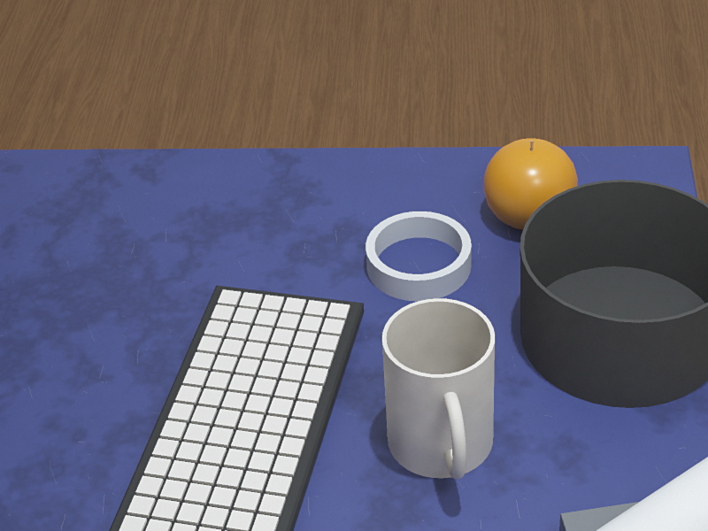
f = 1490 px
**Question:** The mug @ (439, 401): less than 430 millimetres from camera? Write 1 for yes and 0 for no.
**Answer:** 0

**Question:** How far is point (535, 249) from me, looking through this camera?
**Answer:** 1224 millimetres.

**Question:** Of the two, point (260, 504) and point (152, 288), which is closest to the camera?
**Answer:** Point (260, 504).

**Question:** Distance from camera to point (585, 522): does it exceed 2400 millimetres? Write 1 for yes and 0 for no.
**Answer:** 0

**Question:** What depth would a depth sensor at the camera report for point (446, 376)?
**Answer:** 1050 millimetres.

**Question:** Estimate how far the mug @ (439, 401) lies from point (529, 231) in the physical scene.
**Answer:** 197 millimetres.

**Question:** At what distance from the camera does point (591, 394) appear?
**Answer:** 1165 millimetres.

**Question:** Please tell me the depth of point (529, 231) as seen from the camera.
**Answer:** 1196 millimetres.

